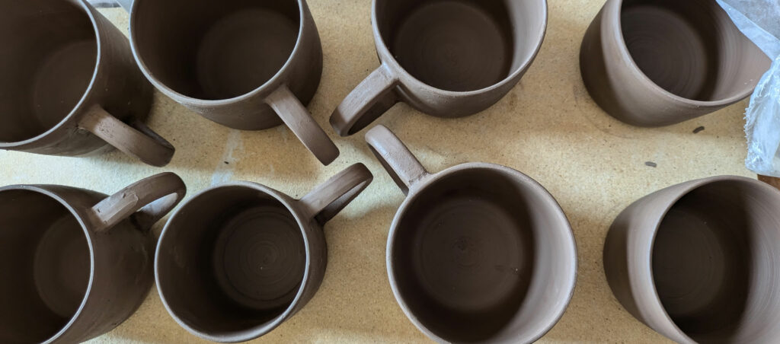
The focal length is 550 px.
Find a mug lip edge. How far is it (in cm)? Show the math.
Location: (275, 320)
Edge pixels: (216, 342), (264, 186)
Size in the image = sqrt((264 - 216)^2 + (342 - 186)^2) = 163 px
Actual size ≈ 7.3 cm
Distance = focal length * actual size / size in the image = 550 * 7.3 / 163 = 24.6 cm
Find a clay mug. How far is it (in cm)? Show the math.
Location: (247, 256)
Edge pixels: (166, 307), (372, 176)
Size in the image = sqrt((372 - 166)^2 + (307 - 176)^2) = 244 px
Actual size ≈ 12.6 cm
Distance = focal length * actual size / size in the image = 550 * 12.6 / 244 = 28.4 cm
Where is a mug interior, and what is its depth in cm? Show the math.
Location: (483, 257)
Edge pixels: (392, 234), (573, 282)
Size in the image = sqrt((573 - 392)^2 + (282 - 234)^2) = 187 px
Actual size ≈ 9.6 cm
Distance = focal length * actual size / size in the image = 550 * 9.6 / 187 = 28.2 cm
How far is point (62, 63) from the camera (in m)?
0.322
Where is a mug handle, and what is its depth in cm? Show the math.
Location: (139, 202)
Edge pixels: (91, 221), (184, 185)
Size in the image = sqrt((184 - 91)^2 + (221 - 185)^2) = 100 px
Actual size ≈ 4.7 cm
Distance = focal length * actual size / size in the image = 550 * 4.7 / 100 = 25.9 cm
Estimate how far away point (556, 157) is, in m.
0.289
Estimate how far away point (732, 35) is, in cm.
29.0
